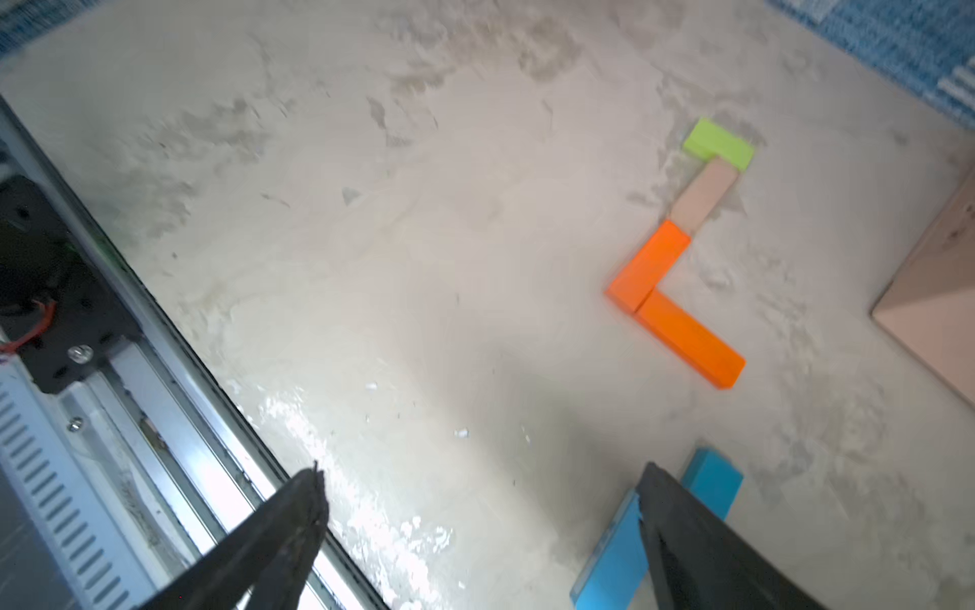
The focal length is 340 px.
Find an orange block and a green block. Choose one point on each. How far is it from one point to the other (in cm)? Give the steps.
Orange block: at (716, 361), depth: about 28.1 cm
Green block: at (709, 143), depth: about 34.3 cm
Gap across the image: about 19.7 cm
Depth gap = 34.3 - 28.1 = 6.2 cm
Straight-line distance = sqrt(gap across the image^2 + depth gap^2) = sqrt(19.7^2 + 6.2^2) = 20.7 cm
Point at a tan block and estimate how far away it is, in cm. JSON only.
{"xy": [716, 179], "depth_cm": 33.2}
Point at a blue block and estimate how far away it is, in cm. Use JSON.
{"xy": [712, 479], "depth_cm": 25.3}
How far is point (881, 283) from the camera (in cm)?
32.2
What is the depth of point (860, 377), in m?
0.30
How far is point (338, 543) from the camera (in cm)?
24.3
